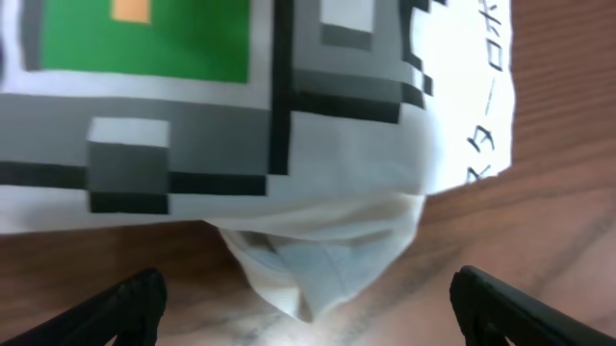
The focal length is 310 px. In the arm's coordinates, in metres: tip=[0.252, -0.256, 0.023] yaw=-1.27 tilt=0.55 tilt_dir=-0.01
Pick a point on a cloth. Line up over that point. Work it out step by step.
Cloth: pixel (276, 121)
Where the gripper would land: (300, 272)
Offset right in the picture ≈ -0.011 m
Offset up in the picture ≈ 0.046 m
Picture right, in the arm's axes = (cos(yaw), sin(yaw)) = (cos(-1.27), sin(-1.27)) = (0.296, -0.955)
Picture up, in the arm's axes = (-sin(yaw), cos(yaw)) = (0.955, 0.296)
Move = offset right * picture right + offset up * picture up = -0.011 * (0.296, -0.955) + 0.046 * (0.955, 0.296) = (0.041, 0.024) m
New position = tip + move = (0.252, -0.256) + (0.041, 0.024) = (0.293, -0.232) m
Distance to move = sqrt(0.041^2 + 0.024^2) = 0.048 m
Lined up already (within 0.02 m)? 0.048 >= 0.02, so no
